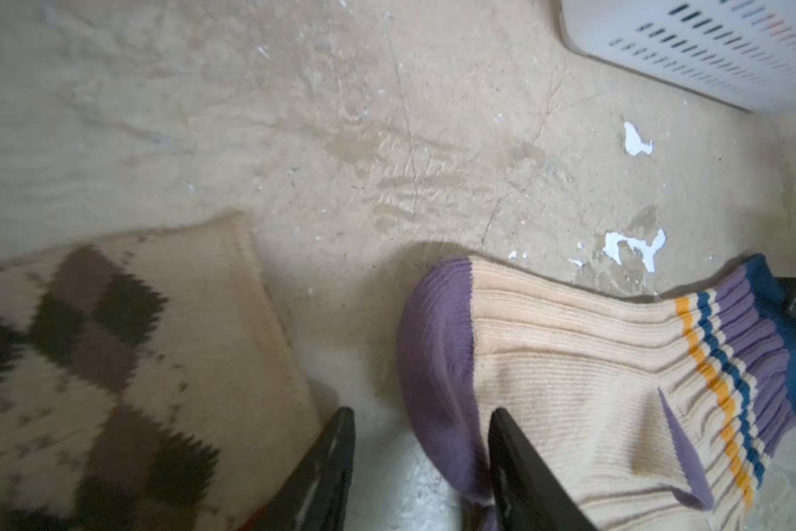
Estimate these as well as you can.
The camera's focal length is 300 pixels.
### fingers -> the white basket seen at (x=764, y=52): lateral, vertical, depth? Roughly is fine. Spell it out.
nineteen centimetres to the right, eleven centimetres up, thirteen centimetres forward

